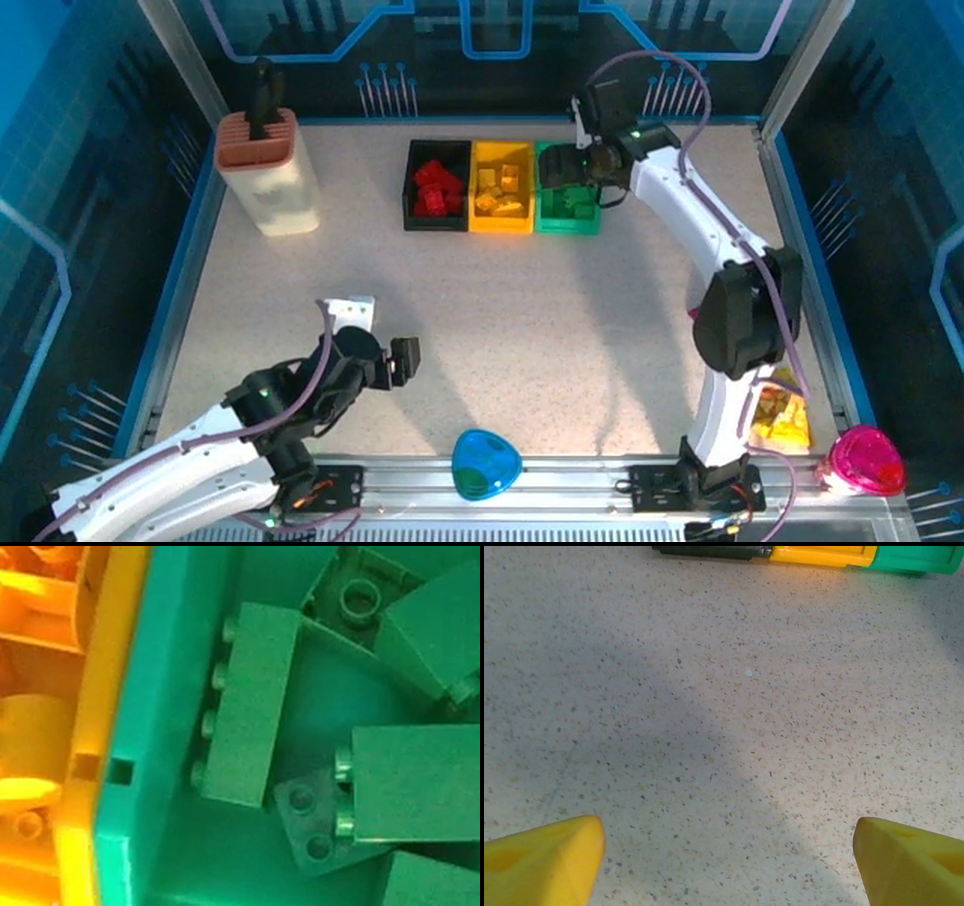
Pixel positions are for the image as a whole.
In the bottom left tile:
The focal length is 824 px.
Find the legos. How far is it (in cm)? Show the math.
Location: (422, 783)
Opposite edges: (421, 724), (424, 841)
Apparent size = sqrt((424 - 421)^2 + (841 - 724)^2) = 117 px
Real size: about 3.2 cm
Distance = focal length * real size / apparent size = 824 * 3.2 / 117 = 22.5 cm
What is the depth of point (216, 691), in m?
0.278
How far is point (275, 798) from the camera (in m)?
0.260
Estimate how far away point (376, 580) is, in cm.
27.9
